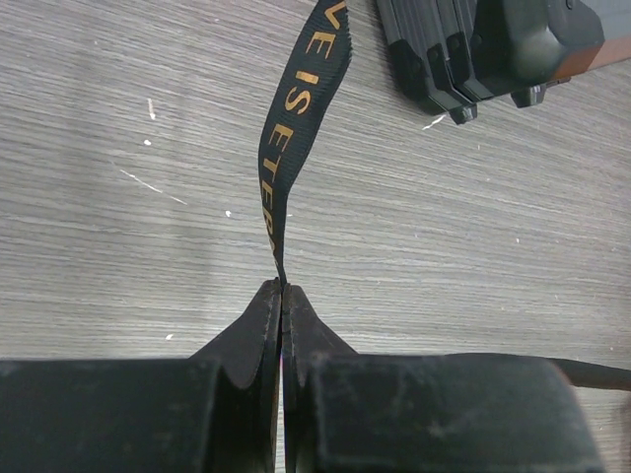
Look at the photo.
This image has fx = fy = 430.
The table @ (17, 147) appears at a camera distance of 7.5 in.
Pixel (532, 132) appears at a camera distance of 13.4 in.
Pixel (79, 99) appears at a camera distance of 7.9 in.
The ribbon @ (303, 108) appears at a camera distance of 4.5 in.
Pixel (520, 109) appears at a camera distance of 13.2 in.
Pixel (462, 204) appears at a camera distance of 12.2 in.
